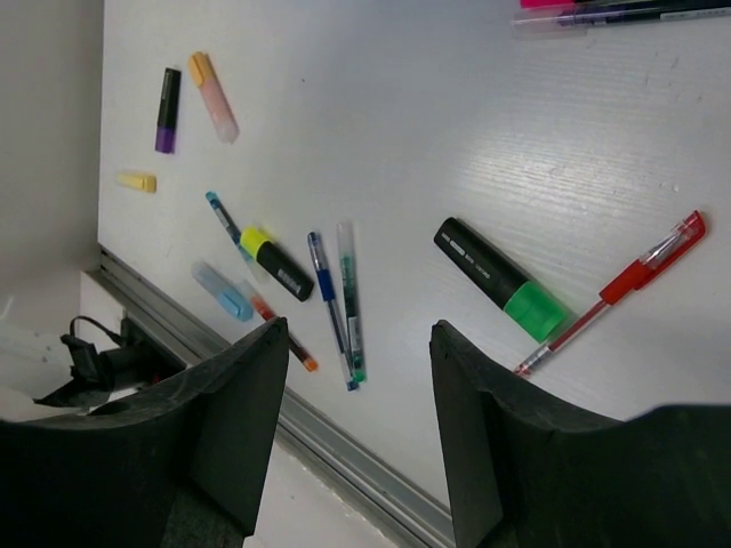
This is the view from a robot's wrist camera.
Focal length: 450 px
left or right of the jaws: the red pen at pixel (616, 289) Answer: Right.
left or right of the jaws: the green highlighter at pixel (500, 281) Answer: Right.
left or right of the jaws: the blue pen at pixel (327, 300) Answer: Left.
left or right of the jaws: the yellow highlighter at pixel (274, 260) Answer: Left.
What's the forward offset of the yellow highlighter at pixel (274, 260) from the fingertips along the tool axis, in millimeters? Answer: 213 mm.
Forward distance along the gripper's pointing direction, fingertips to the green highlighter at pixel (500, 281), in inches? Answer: 4.1 in.
